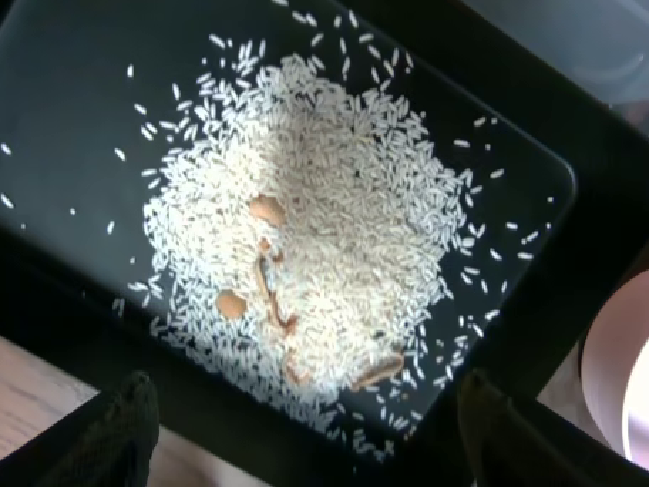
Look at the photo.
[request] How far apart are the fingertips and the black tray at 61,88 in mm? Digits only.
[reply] 168
